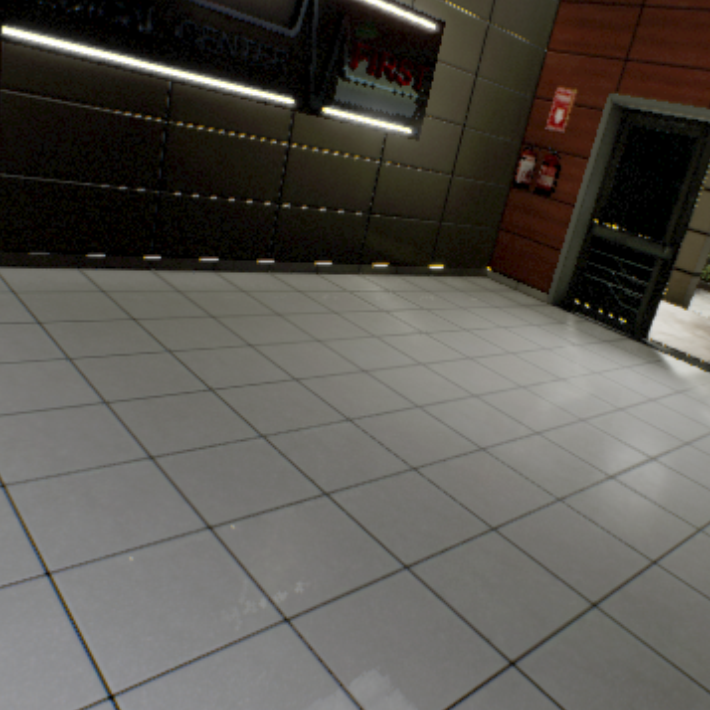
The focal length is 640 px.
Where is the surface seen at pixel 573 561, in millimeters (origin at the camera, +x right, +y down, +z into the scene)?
(894, 834, 2499)

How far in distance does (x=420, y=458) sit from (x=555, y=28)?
5.63m

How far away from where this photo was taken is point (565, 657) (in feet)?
6.61

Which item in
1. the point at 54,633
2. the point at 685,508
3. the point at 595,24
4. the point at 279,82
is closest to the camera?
the point at 54,633

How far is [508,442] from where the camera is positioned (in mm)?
3411

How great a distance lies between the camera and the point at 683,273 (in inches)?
440

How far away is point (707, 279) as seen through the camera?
15.9 meters

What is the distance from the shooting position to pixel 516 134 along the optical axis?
688cm

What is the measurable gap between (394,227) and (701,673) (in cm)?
499

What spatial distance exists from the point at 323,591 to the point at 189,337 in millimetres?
2208

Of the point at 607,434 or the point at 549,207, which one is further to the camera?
the point at 549,207

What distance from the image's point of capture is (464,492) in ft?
9.37

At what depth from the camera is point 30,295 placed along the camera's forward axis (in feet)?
13.5

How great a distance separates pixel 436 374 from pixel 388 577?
2.06 meters

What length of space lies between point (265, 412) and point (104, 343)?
1.05 meters

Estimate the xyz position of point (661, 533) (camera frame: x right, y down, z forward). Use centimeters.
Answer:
(143, 83, 280)

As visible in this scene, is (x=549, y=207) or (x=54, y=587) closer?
(x=54, y=587)

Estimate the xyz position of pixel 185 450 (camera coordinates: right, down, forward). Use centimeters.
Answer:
(-68, 39, 279)

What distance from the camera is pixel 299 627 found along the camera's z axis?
1.98m

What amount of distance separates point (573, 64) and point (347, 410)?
509cm

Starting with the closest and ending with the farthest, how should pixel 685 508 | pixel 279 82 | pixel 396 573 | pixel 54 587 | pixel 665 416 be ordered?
pixel 54 587, pixel 396 573, pixel 685 508, pixel 665 416, pixel 279 82

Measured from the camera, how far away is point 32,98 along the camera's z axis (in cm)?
418

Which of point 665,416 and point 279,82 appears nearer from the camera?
point 665,416
